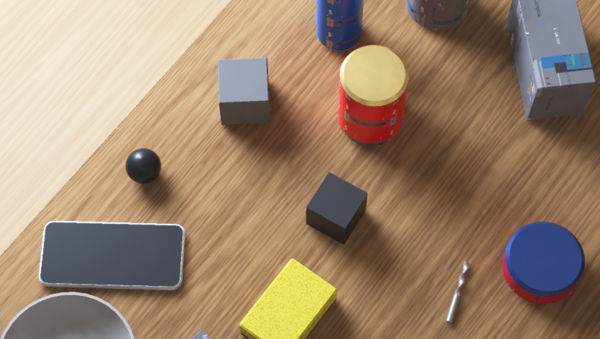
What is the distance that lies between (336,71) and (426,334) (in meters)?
0.331

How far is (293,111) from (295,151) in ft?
0.164

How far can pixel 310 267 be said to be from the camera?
5.124 ft

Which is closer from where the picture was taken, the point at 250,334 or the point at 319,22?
the point at 250,334

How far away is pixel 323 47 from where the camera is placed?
5.486 feet

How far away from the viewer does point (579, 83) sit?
61.46 inches

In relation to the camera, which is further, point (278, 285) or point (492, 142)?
point (492, 142)

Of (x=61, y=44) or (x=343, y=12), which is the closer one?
(x=343, y=12)

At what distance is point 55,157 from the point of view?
229.6 centimetres

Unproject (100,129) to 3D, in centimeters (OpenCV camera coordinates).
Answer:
(-32.3, -6.5, 231.6)

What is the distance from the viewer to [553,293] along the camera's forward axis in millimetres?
1514

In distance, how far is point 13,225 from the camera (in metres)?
2.249

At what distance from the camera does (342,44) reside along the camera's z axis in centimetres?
165.3

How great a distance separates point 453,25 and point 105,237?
47.3 cm

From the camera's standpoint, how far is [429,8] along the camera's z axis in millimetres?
1633

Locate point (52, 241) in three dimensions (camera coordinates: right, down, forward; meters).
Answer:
(-0.271, 0.079, 1.566)

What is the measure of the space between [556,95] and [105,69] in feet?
3.249
